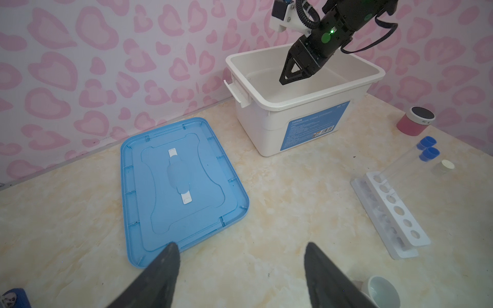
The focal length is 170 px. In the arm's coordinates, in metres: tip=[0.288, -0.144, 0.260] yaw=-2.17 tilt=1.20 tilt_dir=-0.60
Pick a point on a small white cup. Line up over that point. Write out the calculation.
Small white cup: at (377, 287)
Spot straight below the gripper: (238, 298)
Offset right in the picture ≈ 0.223 m
Offset up in the picture ≈ 0.008 m
Picture right, in the arm's axes = (cos(yaw), sin(yaw)) = (cos(-2.17), sin(-2.17)) = (-0.564, -0.826)
Picture up, in the arm's axes = (-sin(yaw), cos(yaw)) = (0.826, -0.564)
Move = offset right × picture right + offset up × picture up = 0.223 × (-0.564, -0.826) + 0.008 × (0.826, -0.564) = (-0.119, -0.189) m
Goal = tip + move = (0.288, -0.144) + (-0.119, -0.189) = (0.169, -0.333) m
Distance to move = √((-0.119)² + (-0.189)²) = 0.223 m
Lined up before moving (within 0.02 m)? 0.223 ≥ 0.02, so no
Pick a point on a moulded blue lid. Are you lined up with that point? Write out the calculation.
Moulded blue lid: at (185, 198)
Spot straight below the gripper: (238, 298)
Offset right in the picture ≈ -0.116 m
Offset up in the picture ≈ 0.167 m
Picture right, in the arm's axes = (cos(yaw), sin(yaw)) = (cos(-2.17), sin(-2.17)) = (-0.564, -0.826)
Picture up, in the arm's axes = (-sin(yaw), cos(yaw)) = (0.826, -0.564)
Move = offset right × picture right + offset up × picture up = -0.116 × (-0.564, -0.826) + 0.167 × (0.826, -0.564) = (0.203, 0.002) m
Goal = tip + move = (0.288, -0.144) + (0.203, 0.002) = (0.491, -0.142) m
Distance to move = √(0.203² + 0.002²) = 0.203 m
Lined up (within 0.02 m)? 0.203 ≥ 0.02, so no
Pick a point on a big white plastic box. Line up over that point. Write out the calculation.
Big white plastic box: at (271, 104)
Spot straight below the gripper: (238, 298)
Offset right in the picture ≈ 0.063 m
Offset up in the picture ≈ 0.254 m
Picture right, in the arm's axes = (cos(yaw), sin(yaw)) = (cos(-2.17), sin(-2.17)) = (-0.564, -0.826)
Picture up, in the arm's axes = (-sin(yaw), cos(yaw)) = (0.826, -0.564)
Move = offset right × picture right + offset up × picture up = 0.063 × (-0.564, -0.826) + 0.254 × (0.826, -0.564) = (0.174, -0.195) m
Goal = tip + move = (0.288, -0.144) + (0.174, -0.195) = (0.462, -0.339) m
Distance to move = √(0.174² + (-0.195)²) = 0.261 m
Lined up before moving (within 0.02 m)? 0.261 ≥ 0.02, so no
